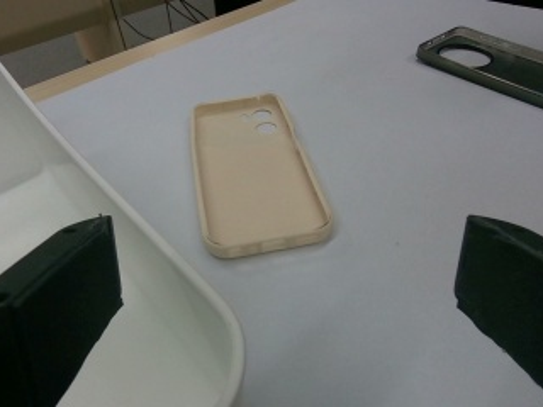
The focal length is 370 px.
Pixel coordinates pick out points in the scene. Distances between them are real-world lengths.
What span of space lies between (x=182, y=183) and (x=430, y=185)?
17.8 cm

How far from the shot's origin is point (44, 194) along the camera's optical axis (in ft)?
0.868

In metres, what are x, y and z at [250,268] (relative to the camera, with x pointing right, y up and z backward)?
(-0.013, -0.038, -0.216)

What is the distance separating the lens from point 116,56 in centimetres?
49.1

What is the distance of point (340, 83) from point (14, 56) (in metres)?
2.468

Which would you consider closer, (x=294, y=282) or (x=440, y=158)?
(x=294, y=282)

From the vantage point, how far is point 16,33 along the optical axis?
4.366 feet

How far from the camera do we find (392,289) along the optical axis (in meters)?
0.205

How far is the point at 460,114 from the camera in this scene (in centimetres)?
32.4

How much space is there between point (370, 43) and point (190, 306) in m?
0.407

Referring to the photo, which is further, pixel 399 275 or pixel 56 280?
pixel 399 275

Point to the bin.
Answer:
(153, 255)

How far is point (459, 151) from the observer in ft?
0.945

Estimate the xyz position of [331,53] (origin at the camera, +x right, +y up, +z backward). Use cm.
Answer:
(6.8, 17.1, -42.1)

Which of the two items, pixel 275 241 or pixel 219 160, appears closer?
pixel 275 241

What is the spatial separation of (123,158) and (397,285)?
0.226 metres

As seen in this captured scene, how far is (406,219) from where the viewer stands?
0.240 metres

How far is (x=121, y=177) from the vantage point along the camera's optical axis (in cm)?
27.8
